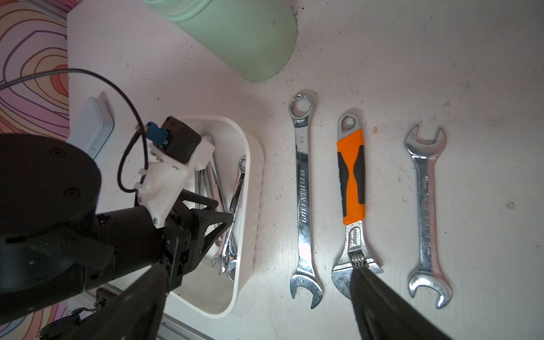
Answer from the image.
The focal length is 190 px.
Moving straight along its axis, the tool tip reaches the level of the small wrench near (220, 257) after 16.2 centimetres.
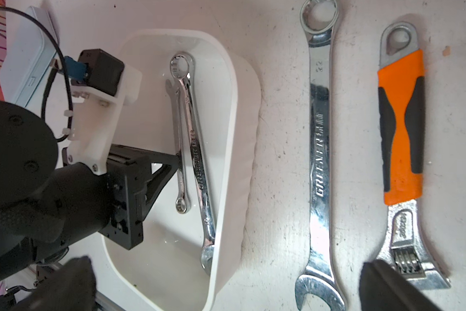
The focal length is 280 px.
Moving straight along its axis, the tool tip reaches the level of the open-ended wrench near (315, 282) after 9.4 centimetres.
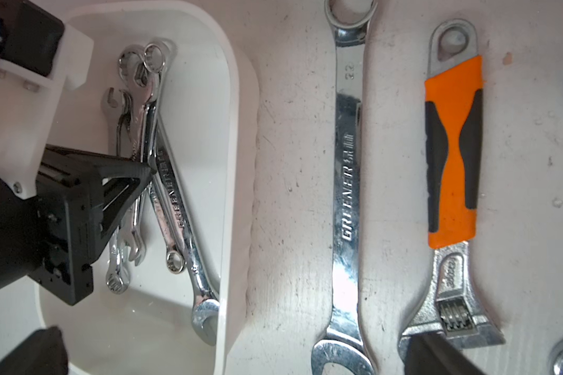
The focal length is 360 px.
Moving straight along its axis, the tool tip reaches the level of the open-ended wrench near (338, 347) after 9.9 centimetres.
